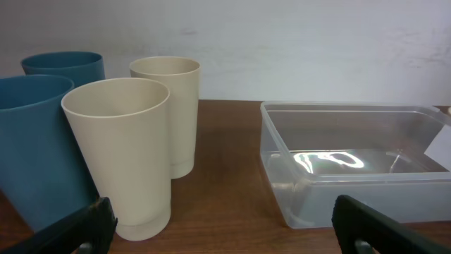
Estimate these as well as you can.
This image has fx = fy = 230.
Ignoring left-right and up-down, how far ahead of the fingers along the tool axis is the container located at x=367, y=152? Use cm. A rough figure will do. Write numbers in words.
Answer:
thirty-one centimetres
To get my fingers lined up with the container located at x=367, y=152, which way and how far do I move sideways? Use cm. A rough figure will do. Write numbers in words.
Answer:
right twenty-eight centimetres
